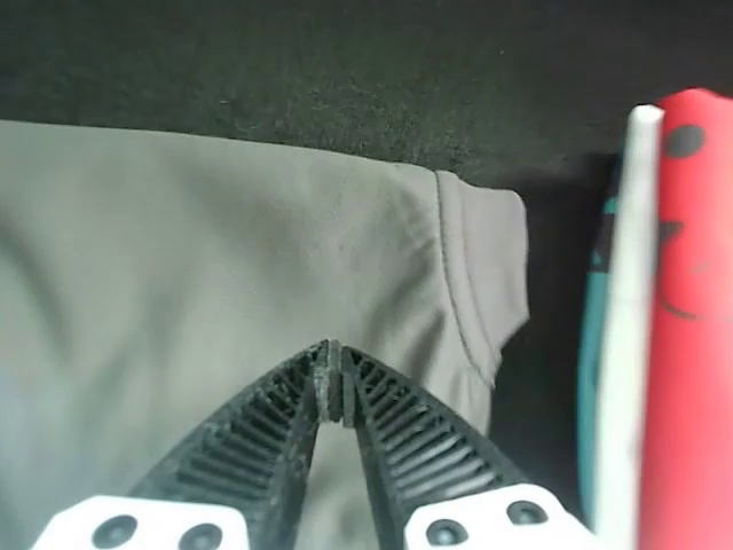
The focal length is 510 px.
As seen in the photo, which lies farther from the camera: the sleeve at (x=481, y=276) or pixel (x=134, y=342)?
sleeve at (x=481, y=276)
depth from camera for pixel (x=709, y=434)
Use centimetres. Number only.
12.5
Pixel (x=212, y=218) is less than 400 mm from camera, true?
yep
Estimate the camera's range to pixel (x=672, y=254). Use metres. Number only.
0.140
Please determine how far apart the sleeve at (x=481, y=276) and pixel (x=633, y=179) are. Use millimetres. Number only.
56
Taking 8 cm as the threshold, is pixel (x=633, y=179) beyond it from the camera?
yep
